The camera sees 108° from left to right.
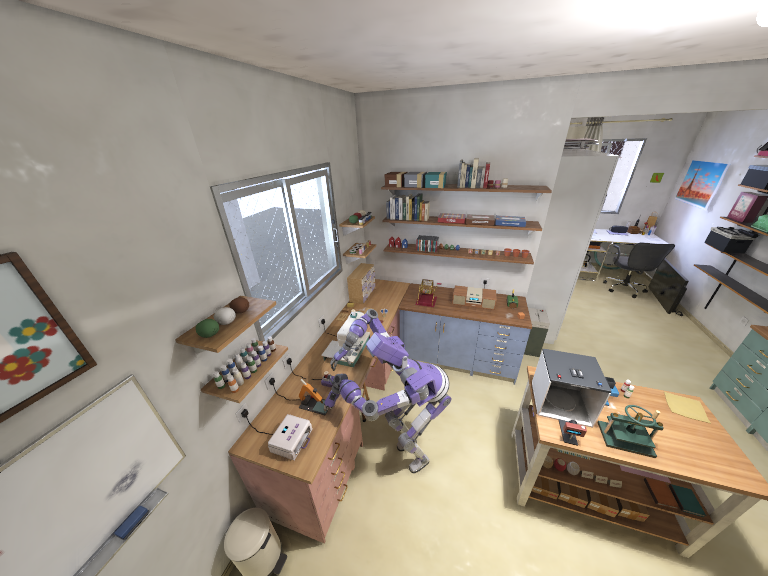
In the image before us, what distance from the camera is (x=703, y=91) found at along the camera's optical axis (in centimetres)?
192.6

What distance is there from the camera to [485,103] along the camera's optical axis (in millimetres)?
2326

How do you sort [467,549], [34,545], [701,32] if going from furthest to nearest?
[467,549] → [701,32] → [34,545]

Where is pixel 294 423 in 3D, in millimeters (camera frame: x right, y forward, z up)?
(-537, 1667, -813)

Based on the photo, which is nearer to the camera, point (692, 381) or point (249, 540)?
point (249, 540)

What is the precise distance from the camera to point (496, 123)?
7.767ft

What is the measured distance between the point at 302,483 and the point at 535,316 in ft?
9.345

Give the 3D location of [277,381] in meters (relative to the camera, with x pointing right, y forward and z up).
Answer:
(-0.767, 2.002, -0.673)

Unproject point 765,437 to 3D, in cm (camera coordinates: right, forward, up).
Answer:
(311.6, 227.0, -122.1)

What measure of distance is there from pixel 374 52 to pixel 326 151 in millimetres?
1020

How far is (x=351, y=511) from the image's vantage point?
2020 millimetres

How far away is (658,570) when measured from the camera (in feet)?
5.580

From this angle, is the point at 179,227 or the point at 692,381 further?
the point at 692,381

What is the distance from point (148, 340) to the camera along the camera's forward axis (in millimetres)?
1139

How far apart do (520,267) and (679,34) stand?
74.23 inches

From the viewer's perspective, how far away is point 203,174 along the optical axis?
1.278 meters

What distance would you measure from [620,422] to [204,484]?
2.355 metres

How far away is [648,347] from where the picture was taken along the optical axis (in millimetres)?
3396

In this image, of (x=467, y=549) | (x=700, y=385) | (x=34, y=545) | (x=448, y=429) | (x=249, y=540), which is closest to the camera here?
(x=34, y=545)

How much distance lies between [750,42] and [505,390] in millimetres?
2816

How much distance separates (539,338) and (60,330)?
3.669m

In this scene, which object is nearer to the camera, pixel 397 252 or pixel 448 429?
pixel 448 429

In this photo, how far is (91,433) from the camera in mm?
982
